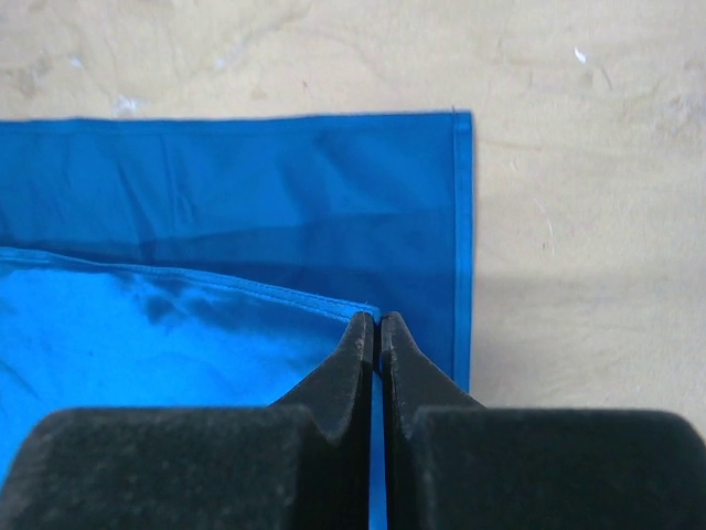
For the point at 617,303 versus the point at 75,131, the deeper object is the point at 75,131.
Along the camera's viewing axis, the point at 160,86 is 11.5 in out.
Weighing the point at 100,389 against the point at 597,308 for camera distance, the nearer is the point at 597,308.
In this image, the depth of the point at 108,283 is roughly 11.2 in.
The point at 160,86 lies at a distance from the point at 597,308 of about 10.8 in.
